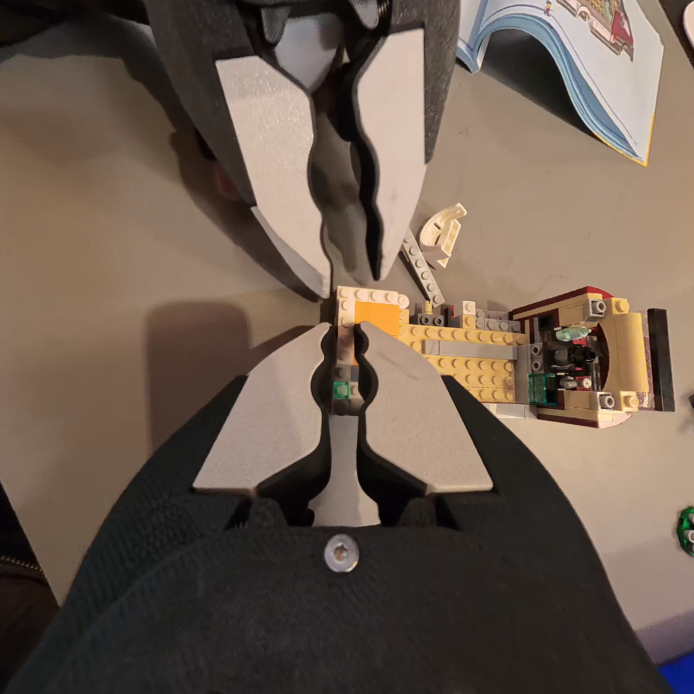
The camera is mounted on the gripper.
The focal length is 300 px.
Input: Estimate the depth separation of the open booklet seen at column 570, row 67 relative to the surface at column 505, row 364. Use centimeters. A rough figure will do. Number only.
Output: 3
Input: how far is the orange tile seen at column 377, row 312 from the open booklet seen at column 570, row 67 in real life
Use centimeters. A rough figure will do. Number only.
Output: 22
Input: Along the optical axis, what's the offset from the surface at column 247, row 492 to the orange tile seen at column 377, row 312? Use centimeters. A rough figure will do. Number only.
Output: 9
